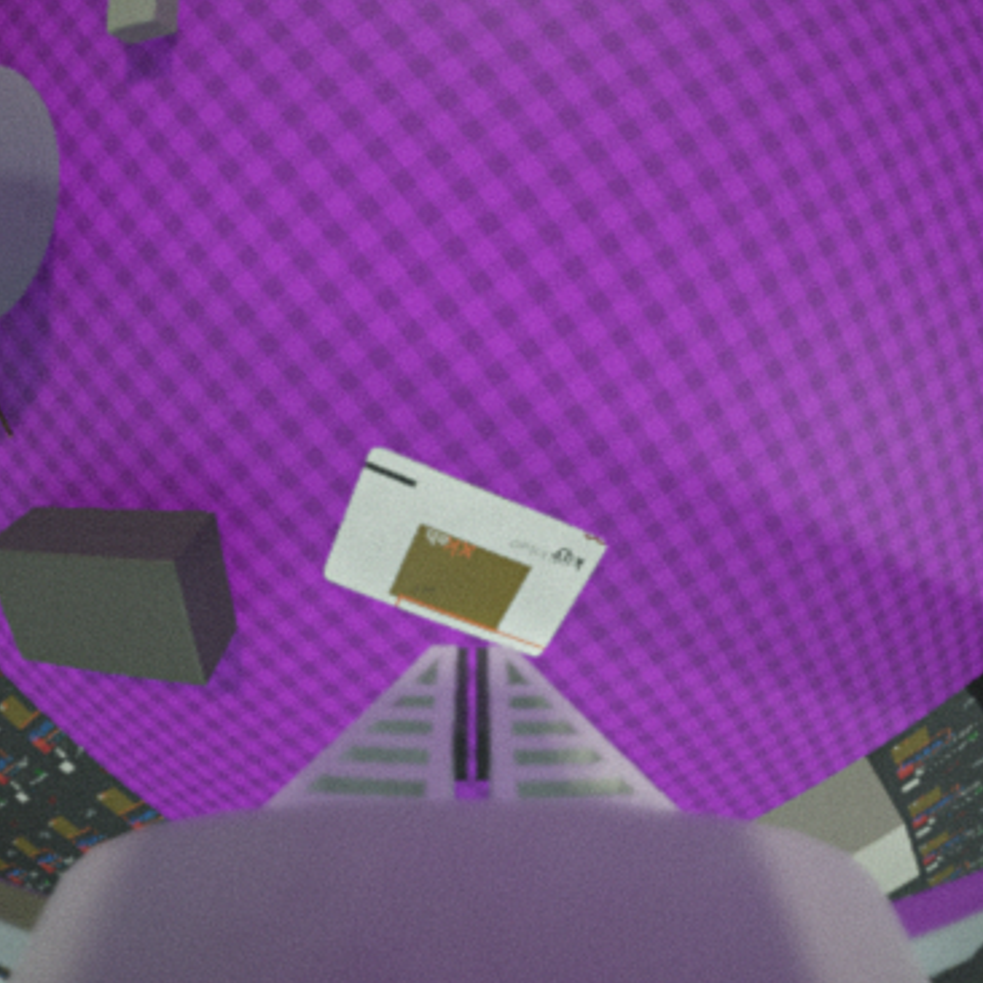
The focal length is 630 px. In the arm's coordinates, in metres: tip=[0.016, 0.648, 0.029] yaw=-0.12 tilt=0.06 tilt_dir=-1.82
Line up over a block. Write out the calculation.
Block: at (116, 589)
Spot straight below the gripper: (476, 446)
Offset right in the image ≈ -0.116 m
Offset up in the image ≈ -0.034 m
Image right, in the arm's axes = (cos(yaw), sin(yaw)) = (cos(-0.12), sin(-0.12)) = (0.993, -0.120)
Image up, in the arm's axes = (-sin(yaw), cos(yaw)) = (0.120, 0.993)
Move = offset right * image right + offset up * image up = -0.116 * (0.993, -0.120) + (-0.034) * (0.120, 0.993) = (-0.119, -0.020) m
New position = tip + move = (0.016, 0.648) + (-0.119, -0.020) = (-0.103, 0.628) m
Length of the move = sqrt((-0.119)^2 + (-0.020)^2) = 0.121 m
Lined up before moving (within 0.02 m)? 0.121 >= 0.02, so no
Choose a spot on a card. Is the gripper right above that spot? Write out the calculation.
Card: at (460, 554)
Spot straight below the gripper: (476, 446)
Offset right in the image ≈ -0.005 m
Offset up in the image ≈ -0.039 m
Image right, in the arm's axes = (cos(yaw), sin(yaw)) = (cos(-0.12), sin(-0.12)) = (0.993, -0.120)
Image up, in the arm's axes = (-sin(yaw), cos(yaw)) = (0.120, 0.993)
Move = offset right * image right + offset up * image up = -0.005 * (0.993, -0.120) + (-0.039) * (0.120, 0.993) = (-0.010, -0.038) m
New position = tip + move = (0.016, 0.648) + (-0.010, -0.038) = (0.006, 0.610) m
Length of the move = sqrt((-0.010)^2 + (-0.038)^2) = 0.039 m
Lined up (within 0.02 m)? 0.039 >= 0.02, so no
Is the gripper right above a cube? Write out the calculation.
Cube: at (143, 9)
Spot straight below the gripper: (476, 446)
Offset right in the image ≈ -0.098 m
Offset up in the image ≈ 0.144 m
Image right, in the arm's axes = (cos(yaw), sin(yaw)) = (cos(-0.12), sin(-0.12)) = (0.993, -0.120)
Image up, in the arm's axes = (-sin(yaw), cos(yaw)) = (0.120, 0.993)
Move = offset right * image right + offset up * image up = -0.098 * (0.993, -0.120) + 0.144 * (0.120, 0.993) = (-0.080, 0.155) m
New position = tip + move = (0.016, 0.648) + (-0.080, 0.155) = (-0.064, 0.803) m
Length of the move = sqrt((-0.080)^2 + 0.155^2) = 0.174 m
Lined up (within 0.02 m)? 0.174 >= 0.02, so no
